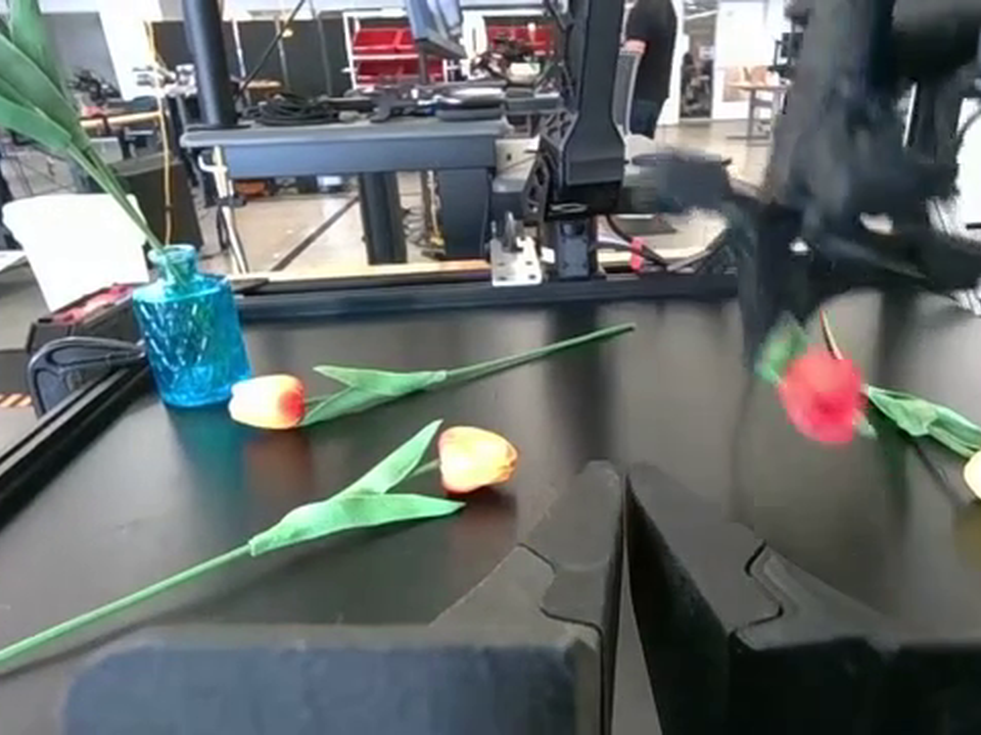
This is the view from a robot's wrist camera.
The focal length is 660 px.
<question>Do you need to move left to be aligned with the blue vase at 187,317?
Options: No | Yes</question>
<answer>Yes</answer>
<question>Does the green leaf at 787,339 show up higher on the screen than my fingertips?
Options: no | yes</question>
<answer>yes</answer>
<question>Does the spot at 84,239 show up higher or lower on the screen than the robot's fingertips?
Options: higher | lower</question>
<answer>higher</answer>
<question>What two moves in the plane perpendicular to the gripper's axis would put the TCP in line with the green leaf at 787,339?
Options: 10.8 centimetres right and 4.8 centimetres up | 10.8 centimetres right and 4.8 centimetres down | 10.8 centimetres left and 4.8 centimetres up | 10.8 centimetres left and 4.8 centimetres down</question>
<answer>10.8 centimetres right and 4.8 centimetres down</answer>
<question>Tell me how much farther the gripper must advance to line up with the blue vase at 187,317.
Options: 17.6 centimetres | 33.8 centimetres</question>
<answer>33.8 centimetres</answer>
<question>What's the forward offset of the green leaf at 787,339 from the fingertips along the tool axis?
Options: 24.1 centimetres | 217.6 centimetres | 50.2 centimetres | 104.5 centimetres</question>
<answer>24.1 centimetres</answer>
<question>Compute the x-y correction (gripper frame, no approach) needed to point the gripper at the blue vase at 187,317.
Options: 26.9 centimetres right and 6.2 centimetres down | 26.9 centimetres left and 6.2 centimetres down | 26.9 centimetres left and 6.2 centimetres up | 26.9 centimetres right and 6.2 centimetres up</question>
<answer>26.9 centimetres left and 6.2 centimetres down</answer>
